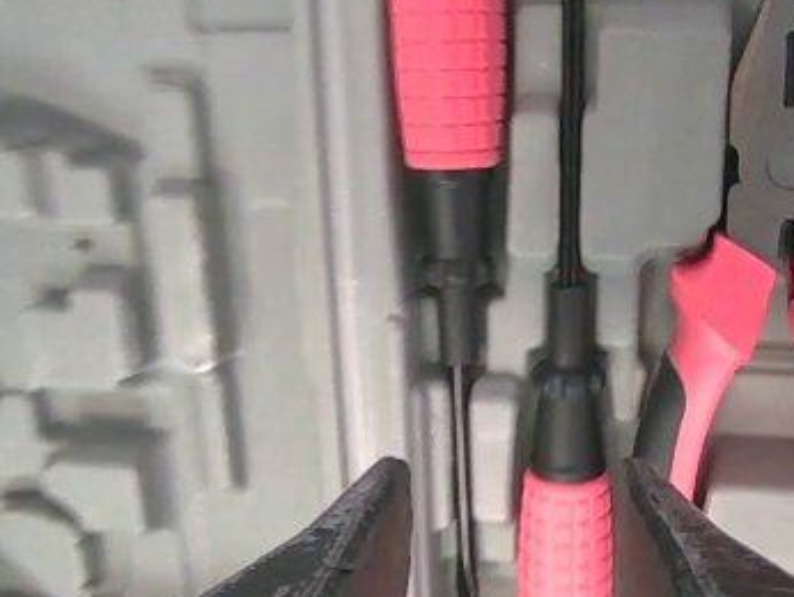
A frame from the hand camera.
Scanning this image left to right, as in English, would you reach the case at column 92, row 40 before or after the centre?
Before
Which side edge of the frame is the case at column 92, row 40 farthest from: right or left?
Right
